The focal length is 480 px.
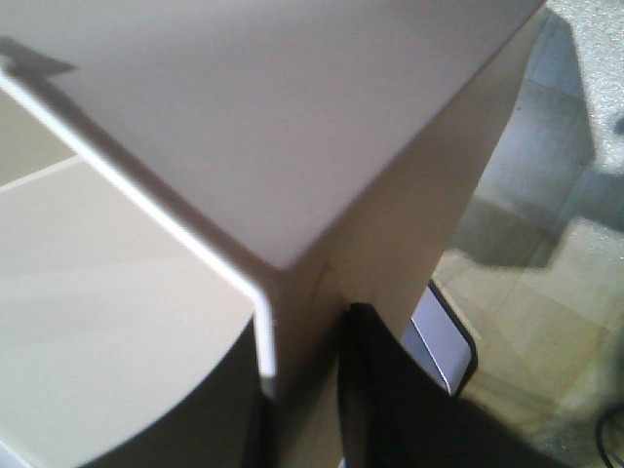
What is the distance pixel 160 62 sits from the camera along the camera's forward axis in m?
0.119

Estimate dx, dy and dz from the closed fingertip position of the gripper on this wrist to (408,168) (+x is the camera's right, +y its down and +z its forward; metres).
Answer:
(0.026, -0.044, 0.012)

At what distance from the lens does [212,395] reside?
0.077 meters

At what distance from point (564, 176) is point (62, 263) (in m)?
0.622

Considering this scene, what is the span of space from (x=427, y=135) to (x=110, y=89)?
0.090 metres

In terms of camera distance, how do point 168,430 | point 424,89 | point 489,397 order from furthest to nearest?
point 489,397 → point 424,89 → point 168,430

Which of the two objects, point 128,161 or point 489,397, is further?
point 489,397

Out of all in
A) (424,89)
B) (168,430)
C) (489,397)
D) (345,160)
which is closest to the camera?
(168,430)

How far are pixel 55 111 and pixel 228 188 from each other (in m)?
0.034

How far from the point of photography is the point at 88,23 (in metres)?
0.121

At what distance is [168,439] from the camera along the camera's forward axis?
6.4 centimetres

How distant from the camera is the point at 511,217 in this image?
0.749 metres

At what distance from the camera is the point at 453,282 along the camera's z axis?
3.046 ft

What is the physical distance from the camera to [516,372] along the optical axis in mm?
743

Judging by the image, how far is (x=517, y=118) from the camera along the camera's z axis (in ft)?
2.237

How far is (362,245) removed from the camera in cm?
11.7

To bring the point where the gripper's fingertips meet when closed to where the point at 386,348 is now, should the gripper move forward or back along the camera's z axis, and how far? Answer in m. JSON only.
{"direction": "back", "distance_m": 0.028}

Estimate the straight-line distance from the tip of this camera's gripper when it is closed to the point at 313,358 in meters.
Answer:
0.014

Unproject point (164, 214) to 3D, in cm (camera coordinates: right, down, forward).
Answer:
(-2.5, -0.1, 8.2)

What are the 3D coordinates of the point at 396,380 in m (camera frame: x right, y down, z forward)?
(0.014, 0.027, 0.081)

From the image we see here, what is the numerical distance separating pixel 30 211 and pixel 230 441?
363 millimetres

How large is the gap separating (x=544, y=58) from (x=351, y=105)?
1.860ft

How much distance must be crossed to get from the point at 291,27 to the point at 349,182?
2.92 inches

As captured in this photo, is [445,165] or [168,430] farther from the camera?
[445,165]

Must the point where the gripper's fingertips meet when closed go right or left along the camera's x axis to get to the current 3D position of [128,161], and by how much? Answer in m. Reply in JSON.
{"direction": "left", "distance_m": 0.034}

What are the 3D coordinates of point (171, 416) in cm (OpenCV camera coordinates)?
(-2.1, 2.9, 7.1)

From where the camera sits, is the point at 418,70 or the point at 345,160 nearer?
the point at 345,160
